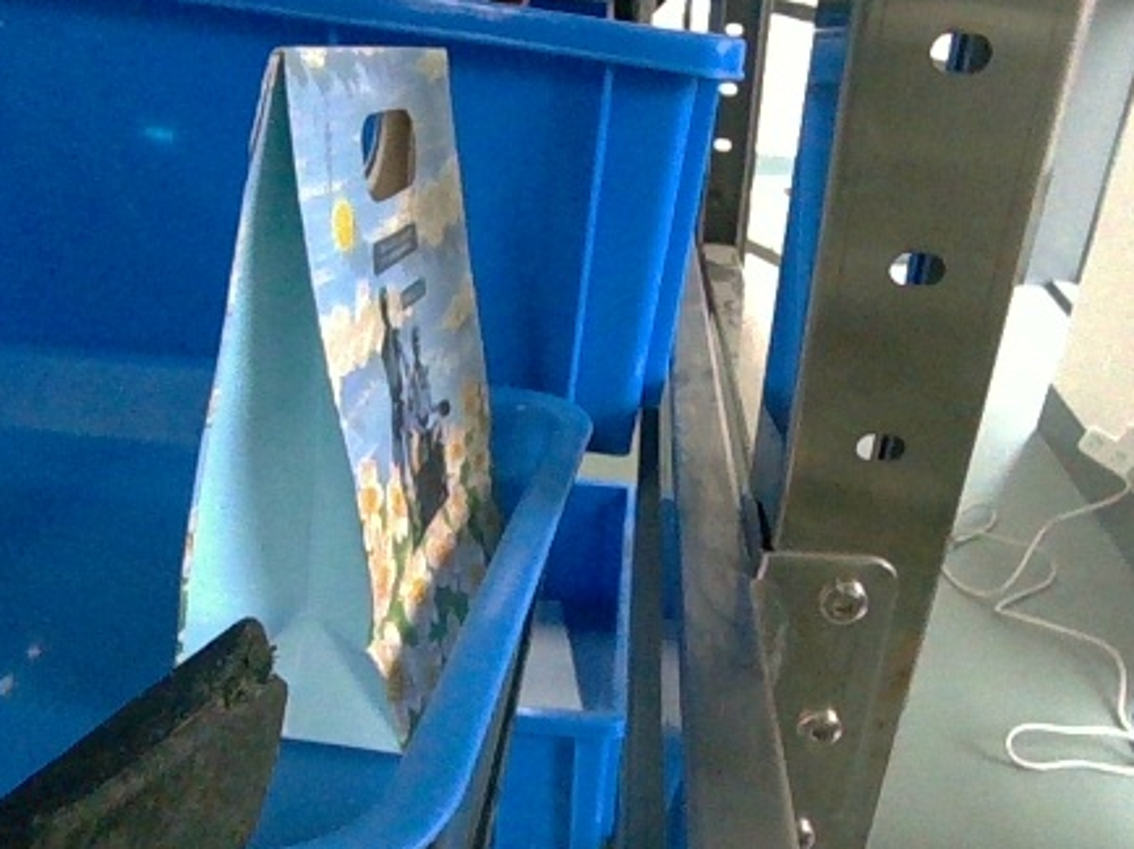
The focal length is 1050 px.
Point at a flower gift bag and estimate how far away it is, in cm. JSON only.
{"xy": [343, 523], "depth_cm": 23.4}
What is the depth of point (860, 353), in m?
0.255
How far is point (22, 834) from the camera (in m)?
0.068
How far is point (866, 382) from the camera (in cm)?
25.8
